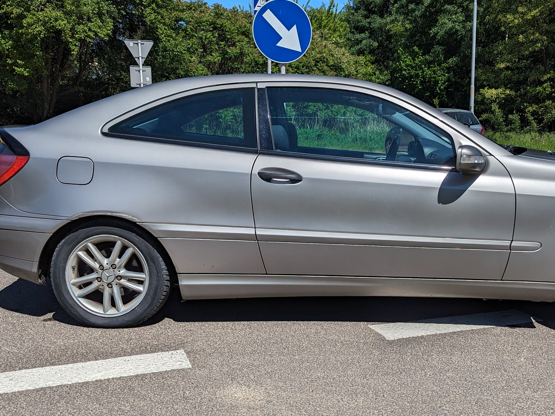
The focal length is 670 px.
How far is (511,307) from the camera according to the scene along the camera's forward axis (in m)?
4.55

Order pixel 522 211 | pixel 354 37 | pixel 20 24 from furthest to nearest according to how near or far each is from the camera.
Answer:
pixel 354 37
pixel 20 24
pixel 522 211

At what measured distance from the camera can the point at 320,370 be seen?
11.4 feet

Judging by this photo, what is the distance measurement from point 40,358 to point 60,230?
801 mm

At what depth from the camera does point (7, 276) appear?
557 cm

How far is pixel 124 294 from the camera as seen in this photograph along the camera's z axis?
13.7ft

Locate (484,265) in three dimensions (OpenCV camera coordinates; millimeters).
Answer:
(1212, 335, 3854)

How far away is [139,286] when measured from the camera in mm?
4093

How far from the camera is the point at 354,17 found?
45.4 meters

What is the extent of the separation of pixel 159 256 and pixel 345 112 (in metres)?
1.43

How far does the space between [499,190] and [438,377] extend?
45.5 inches

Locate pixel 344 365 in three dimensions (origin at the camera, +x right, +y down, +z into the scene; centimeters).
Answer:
(36, 84, 352)

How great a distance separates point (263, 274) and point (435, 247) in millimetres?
1027

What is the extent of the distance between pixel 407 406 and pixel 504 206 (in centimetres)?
139

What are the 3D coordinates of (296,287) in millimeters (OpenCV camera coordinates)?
(119, 480, 4002)

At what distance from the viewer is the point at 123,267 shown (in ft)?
13.4

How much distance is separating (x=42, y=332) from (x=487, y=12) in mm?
33107

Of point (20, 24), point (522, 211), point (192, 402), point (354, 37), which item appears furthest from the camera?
point (354, 37)

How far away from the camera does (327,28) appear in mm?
45496

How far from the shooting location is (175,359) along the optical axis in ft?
11.9

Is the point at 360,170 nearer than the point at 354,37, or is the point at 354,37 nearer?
the point at 360,170

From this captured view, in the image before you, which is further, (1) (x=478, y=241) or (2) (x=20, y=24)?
(2) (x=20, y=24)

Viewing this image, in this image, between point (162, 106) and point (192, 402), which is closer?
point (192, 402)
